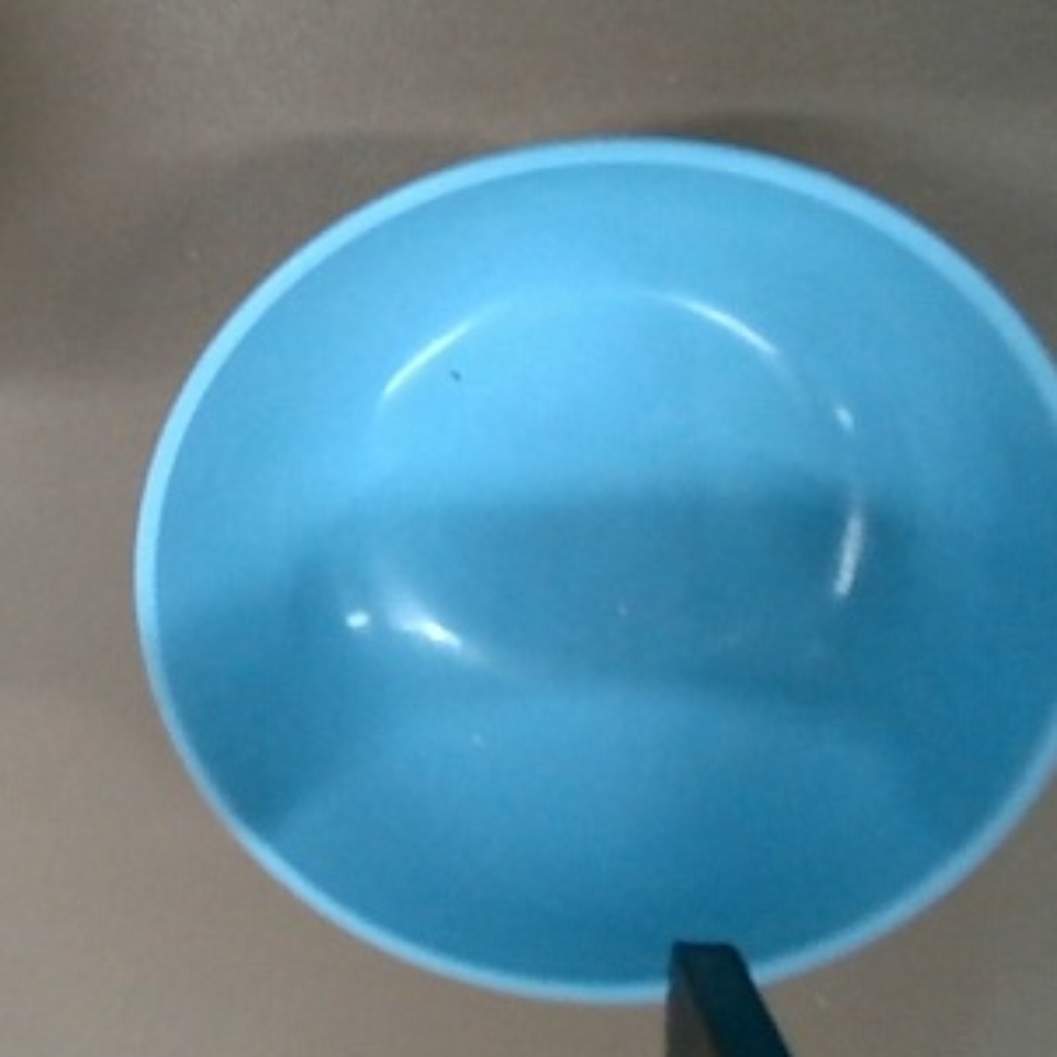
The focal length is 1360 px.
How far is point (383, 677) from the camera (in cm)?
23.6
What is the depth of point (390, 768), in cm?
22.9
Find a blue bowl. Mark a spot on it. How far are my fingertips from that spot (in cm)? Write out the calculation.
Where the fingertips would meet: pixel (310, 1035), depth ≈ 16.4 cm
Blue bowl: pixel (621, 540), depth ≈ 23.4 cm
Forward = object depth - fingertip depth = 23.4 - 16.4 = 7.0 cm
Right of the fingertips ≈ 4.9 cm
Down from the fingertips ≈ -5.9 cm
Distance = √(forward² + right² + down²) = √(7.0² + 4.9² + (-5.9)²) = 10.4 cm
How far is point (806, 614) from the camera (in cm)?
23.3
